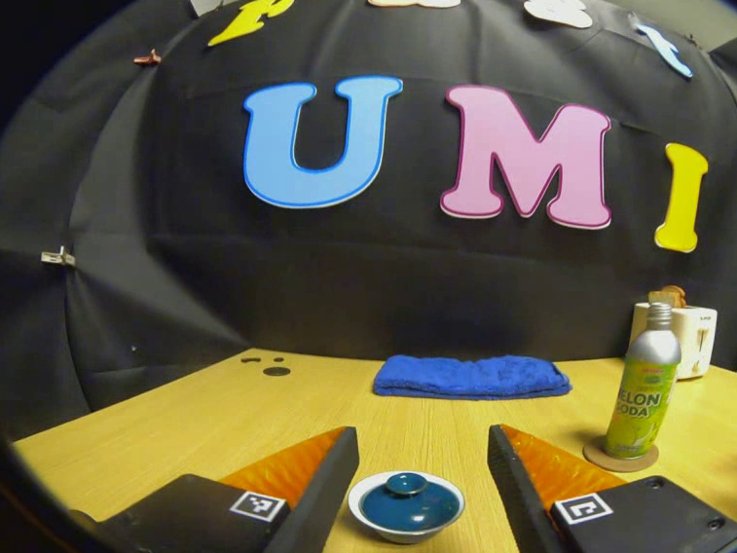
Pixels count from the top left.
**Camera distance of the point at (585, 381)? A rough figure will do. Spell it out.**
nineteen inches

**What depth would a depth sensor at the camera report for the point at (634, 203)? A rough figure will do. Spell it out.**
twenty-one inches

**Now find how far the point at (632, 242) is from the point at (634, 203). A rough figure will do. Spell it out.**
four inches

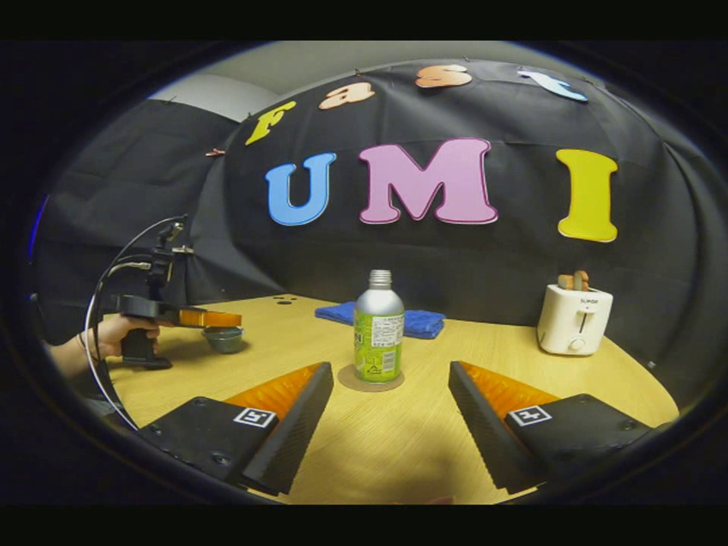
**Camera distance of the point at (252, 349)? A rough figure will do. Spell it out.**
fourteen inches

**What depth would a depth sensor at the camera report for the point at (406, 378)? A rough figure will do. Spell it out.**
twelve inches

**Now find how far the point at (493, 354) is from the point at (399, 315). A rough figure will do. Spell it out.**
nine inches

